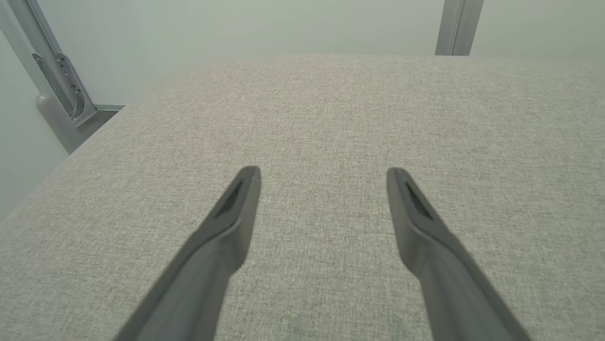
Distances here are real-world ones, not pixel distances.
Measure the straight-line distance from the spot at pixel [500, 190] to the spot at pixel [151, 174].
251 millimeters
I need the actual distance from the spot at pixel [543, 144] to the spot at pixel [533, 202], not the on-screen one.
65 millimeters
Of the spot at pixel [500, 190] and the spot at pixel [151, 174], which sits deeper in the scene?
The spot at pixel [151, 174] is the more distant one.
Give me the range from the camera to the spot at pixel [136, 257].
Looks like 193 millimeters.
Tell me the distance from the viewpoint to the spot at pixel [106, 18].
Somewhere near 759 millimeters.
